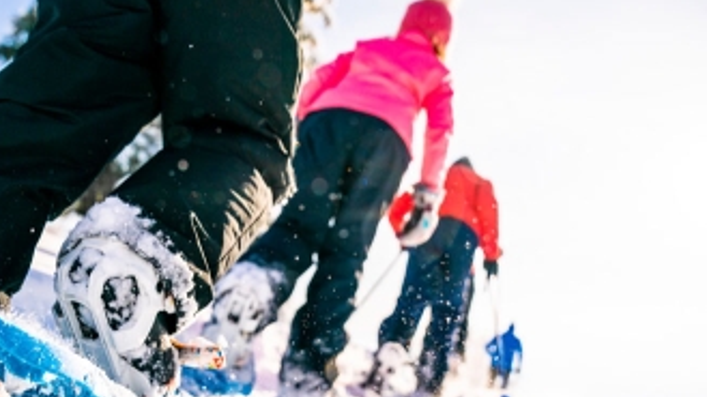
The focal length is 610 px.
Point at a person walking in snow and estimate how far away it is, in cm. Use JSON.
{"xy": [342, 194], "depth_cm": 220.9}
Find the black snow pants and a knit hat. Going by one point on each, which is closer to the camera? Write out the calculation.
Black snow pants: pixel (332, 224), depth ≈ 215.9 cm
Knit hat: pixel (433, 11), depth ≈ 240.9 cm
Comparison: 215.9 < 240.9
Answer: black snow pants
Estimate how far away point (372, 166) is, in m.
2.16
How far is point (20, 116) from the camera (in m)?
0.92
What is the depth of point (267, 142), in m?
1.07
